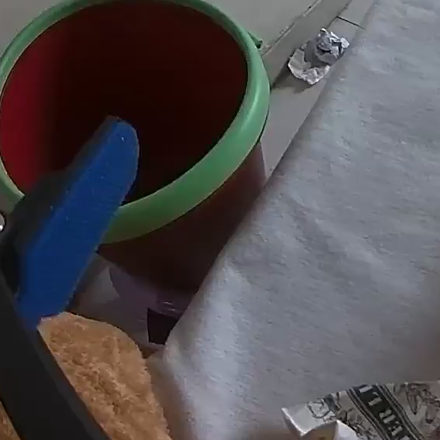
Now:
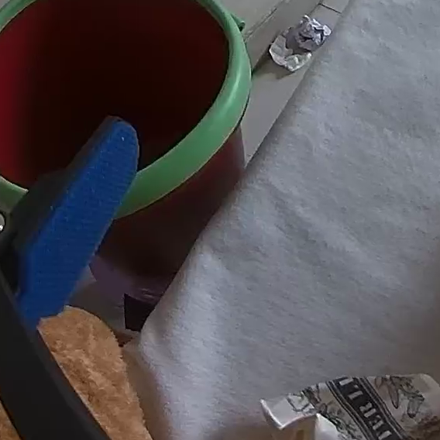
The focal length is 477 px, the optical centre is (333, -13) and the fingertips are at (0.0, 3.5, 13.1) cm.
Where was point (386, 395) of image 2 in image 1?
[404, 401]
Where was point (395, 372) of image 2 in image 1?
[414, 379]
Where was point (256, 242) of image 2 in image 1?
[276, 255]
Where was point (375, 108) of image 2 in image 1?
[392, 120]
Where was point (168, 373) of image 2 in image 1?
[191, 384]
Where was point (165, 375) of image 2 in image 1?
[188, 385]
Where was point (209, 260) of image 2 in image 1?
[230, 273]
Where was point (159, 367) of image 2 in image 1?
[182, 378]
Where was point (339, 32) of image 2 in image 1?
[355, 47]
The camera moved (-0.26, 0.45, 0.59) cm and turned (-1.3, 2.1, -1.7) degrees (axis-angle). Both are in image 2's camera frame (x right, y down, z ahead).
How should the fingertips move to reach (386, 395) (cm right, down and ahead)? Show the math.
Match in image 1: (404, 401)
Lens distortion: too large to triangulate
Depth by eye ≈ 17.6 cm
Right of the camera ≈ 2.7 cm
Down from the camera ≈ 21.0 cm
Offset = (right, down, depth) - fingertips = (2.7, 21.0, 17.6) - (0.0, 3.5, 13.1) = (2.7, 17.5, 4.5) cm
Between the fingers? no
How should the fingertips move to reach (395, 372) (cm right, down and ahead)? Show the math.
Match in image 1: (414, 379)
Lens distortion: too large to triangulate
Depth by eye ≈ 19.8 cm
Right of the camera ≈ 3.4 cm
Down from the camera ≈ 21.3 cm
Offset = (right, down, depth) - fingertips = (3.4, 21.3, 19.8) - (0.0, 3.5, 13.1) = (3.4, 17.8, 6.7) cm
Between the fingers? no
